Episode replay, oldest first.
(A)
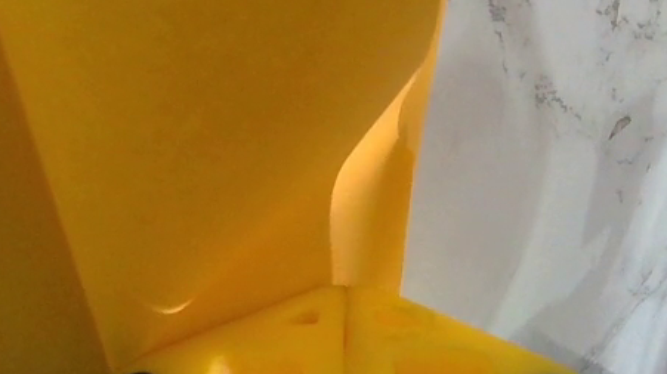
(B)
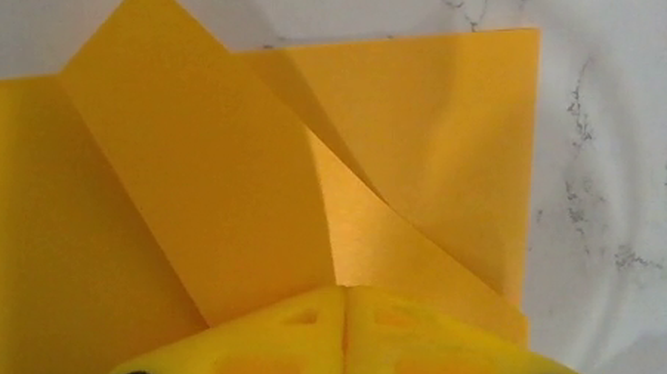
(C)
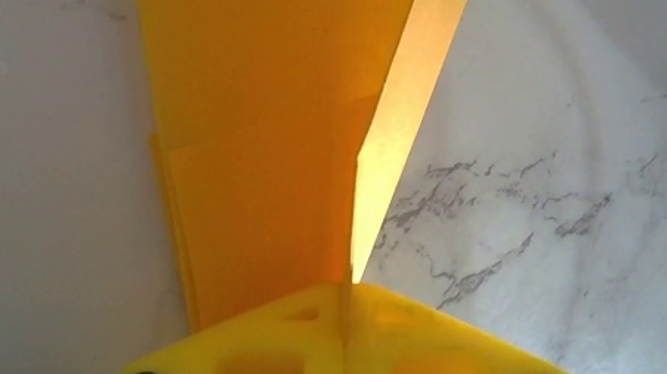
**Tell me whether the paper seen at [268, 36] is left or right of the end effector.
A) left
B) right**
A

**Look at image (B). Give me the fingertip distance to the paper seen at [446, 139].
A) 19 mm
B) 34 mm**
B

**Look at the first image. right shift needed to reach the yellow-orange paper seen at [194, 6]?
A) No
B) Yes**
A

